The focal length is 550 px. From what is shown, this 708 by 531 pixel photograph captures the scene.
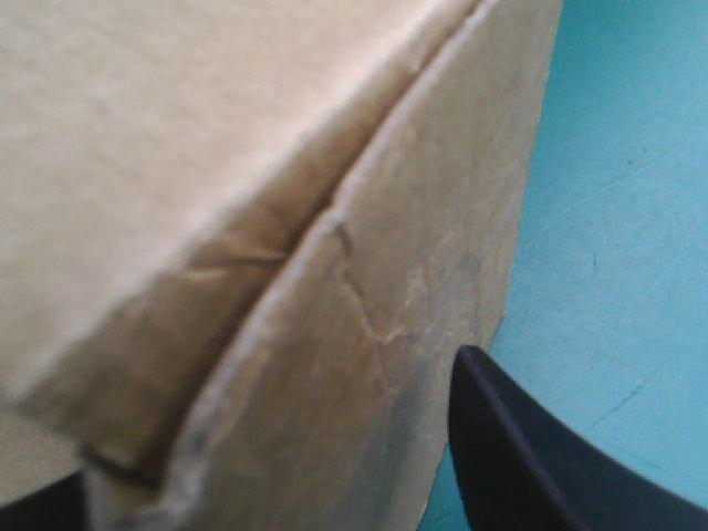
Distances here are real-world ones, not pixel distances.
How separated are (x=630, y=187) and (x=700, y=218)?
0.101 ft

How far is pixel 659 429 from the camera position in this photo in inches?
8.08

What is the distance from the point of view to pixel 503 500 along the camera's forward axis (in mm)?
84

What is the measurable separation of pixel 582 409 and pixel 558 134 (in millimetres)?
130

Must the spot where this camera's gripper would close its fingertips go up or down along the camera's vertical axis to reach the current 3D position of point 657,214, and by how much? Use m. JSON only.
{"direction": "up", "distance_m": 0.043}

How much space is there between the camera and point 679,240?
23.5 centimetres

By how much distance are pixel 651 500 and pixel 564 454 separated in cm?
1.3

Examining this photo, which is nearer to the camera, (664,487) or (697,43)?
(664,487)

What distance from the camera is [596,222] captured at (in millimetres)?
245

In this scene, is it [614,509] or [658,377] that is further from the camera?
[658,377]

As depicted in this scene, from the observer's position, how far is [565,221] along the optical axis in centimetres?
24.8

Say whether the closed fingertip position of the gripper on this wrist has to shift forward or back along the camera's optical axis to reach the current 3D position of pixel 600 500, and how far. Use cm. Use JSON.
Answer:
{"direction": "back", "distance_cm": 5.6}

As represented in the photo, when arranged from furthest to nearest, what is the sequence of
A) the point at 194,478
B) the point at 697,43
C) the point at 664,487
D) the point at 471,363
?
1. the point at 697,43
2. the point at 664,487
3. the point at 471,363
4. the point at 194,478

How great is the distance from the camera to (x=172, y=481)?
0.064 meters

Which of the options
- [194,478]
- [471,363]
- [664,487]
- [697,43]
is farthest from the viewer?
[697,43]

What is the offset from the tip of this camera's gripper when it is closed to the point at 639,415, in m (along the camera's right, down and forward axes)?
(0.107, 0.034, 0.086)

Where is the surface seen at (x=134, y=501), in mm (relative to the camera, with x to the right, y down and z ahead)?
(-25, 30, 63)

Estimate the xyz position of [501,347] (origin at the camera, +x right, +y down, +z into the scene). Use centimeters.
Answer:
(6.2, 4.5, 22.8)

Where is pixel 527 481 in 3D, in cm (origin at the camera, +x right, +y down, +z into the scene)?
(2.3, 3.2, 7.4)

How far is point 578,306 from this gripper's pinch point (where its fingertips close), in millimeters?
142

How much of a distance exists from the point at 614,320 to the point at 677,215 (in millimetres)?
57

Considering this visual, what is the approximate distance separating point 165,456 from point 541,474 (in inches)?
1.88

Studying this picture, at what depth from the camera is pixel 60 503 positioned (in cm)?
6.3

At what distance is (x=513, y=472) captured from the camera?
80 mm

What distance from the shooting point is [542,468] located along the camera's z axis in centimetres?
7.4

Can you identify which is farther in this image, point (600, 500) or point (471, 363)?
point (471, 363)

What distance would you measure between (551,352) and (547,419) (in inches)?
5.72
